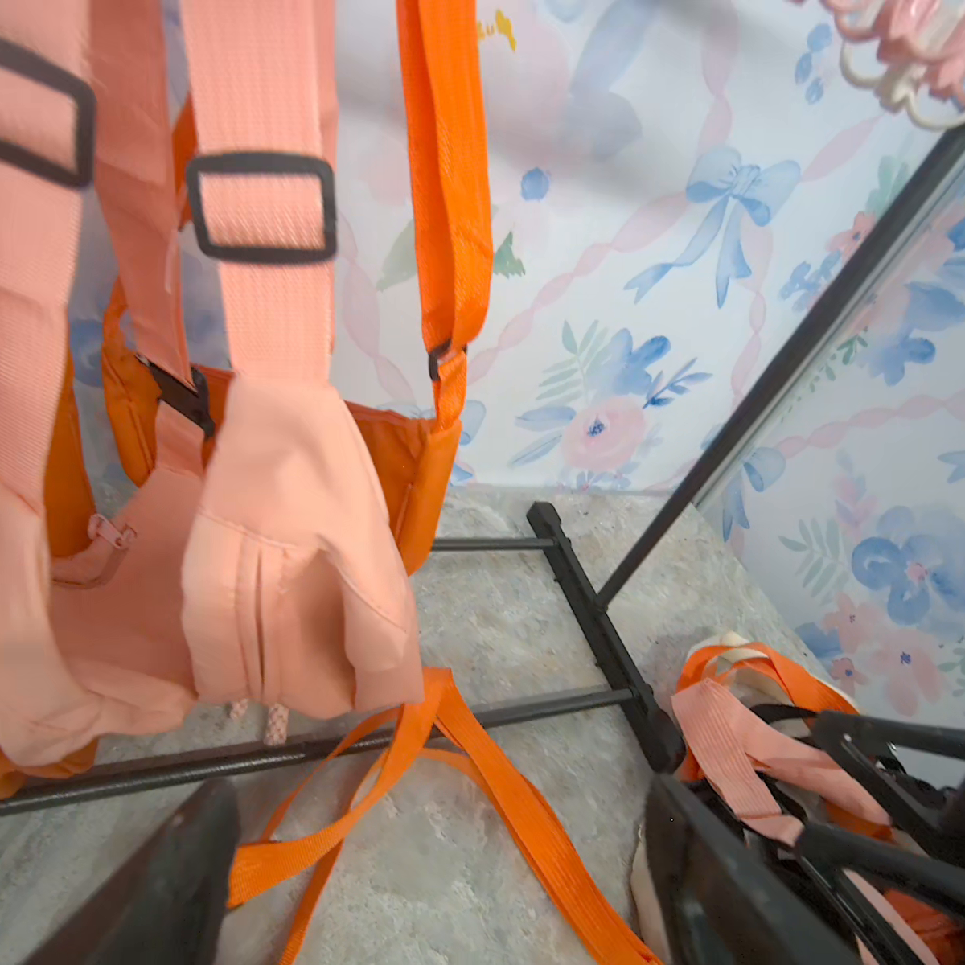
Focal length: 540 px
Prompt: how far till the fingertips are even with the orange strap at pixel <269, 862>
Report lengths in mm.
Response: 116

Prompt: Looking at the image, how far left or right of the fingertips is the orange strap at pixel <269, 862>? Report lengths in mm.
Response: left: 95

